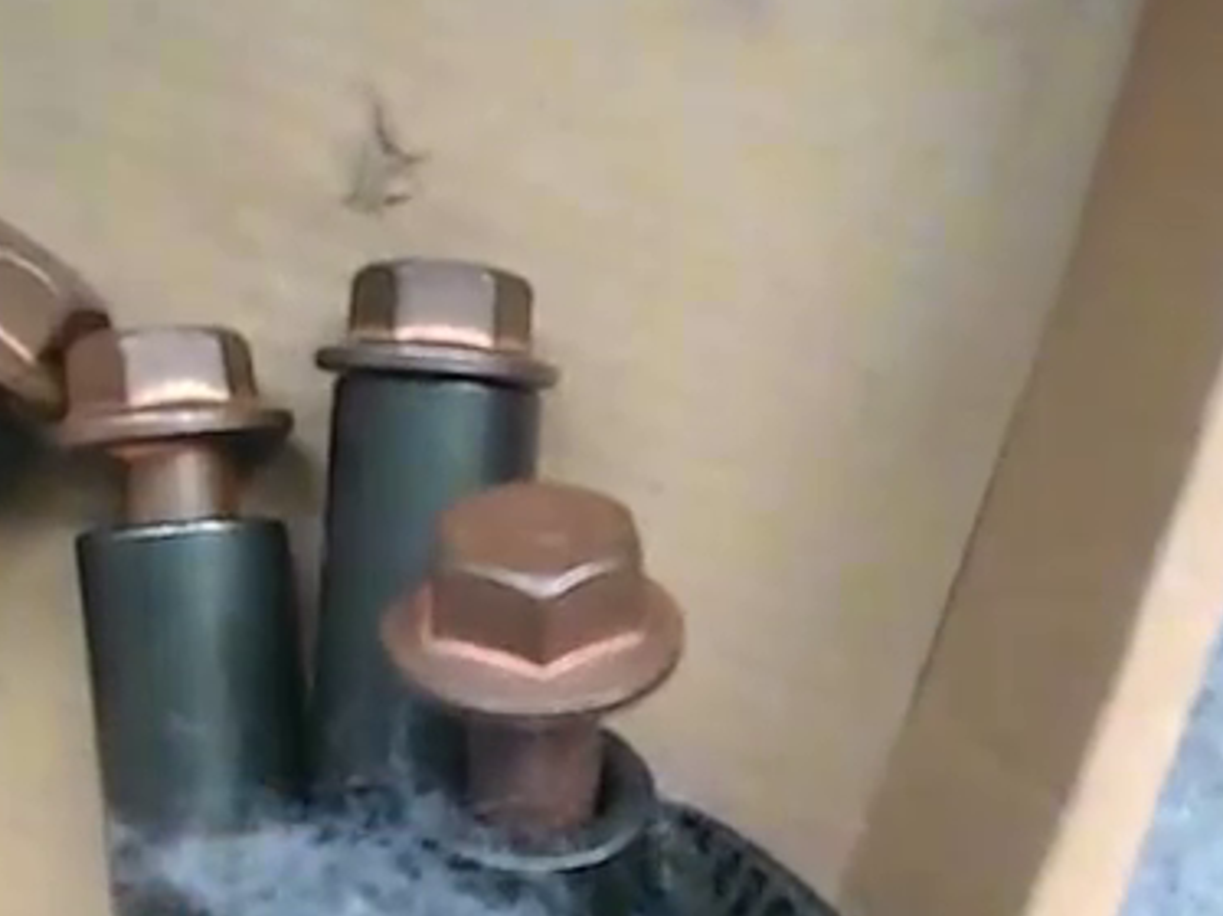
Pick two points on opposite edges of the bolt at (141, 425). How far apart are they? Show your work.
Physical size ≈ 1.8 cm
Edge pixels: (60, 425), (289, 425)
Size in pixels = 289 - 60 = 229 px
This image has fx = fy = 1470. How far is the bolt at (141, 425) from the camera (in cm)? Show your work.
Distance = focal length * physical size / size in pixels = 1470 * 1.8 / 229 = 11.6 cm
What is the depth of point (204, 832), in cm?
12.2
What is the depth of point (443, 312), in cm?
12.3
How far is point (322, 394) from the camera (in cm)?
13.7
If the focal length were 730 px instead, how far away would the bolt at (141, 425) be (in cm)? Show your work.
Distance = focal length * physical size / size in pixels = 730 * 1.8 / 229 = 5.7 cm
